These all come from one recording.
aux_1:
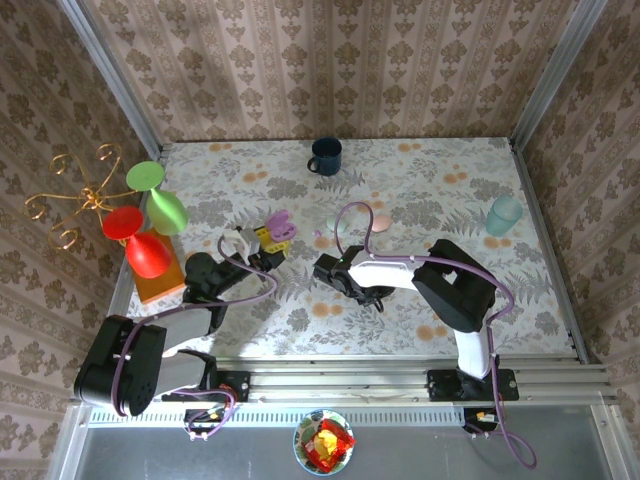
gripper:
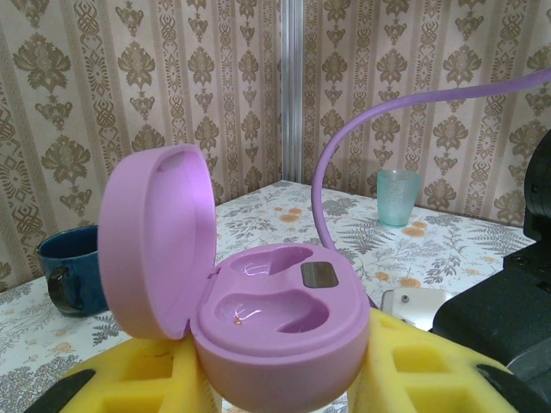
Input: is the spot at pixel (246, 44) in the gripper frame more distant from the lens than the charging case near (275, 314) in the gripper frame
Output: yes
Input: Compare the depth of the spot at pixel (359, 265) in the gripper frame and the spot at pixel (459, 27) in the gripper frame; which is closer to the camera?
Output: the spot at pixel (359, 265) in the gripper frame
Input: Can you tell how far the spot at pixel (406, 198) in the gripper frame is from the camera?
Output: 24.3 inches
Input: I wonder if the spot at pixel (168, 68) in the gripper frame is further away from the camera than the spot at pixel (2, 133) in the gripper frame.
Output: yes
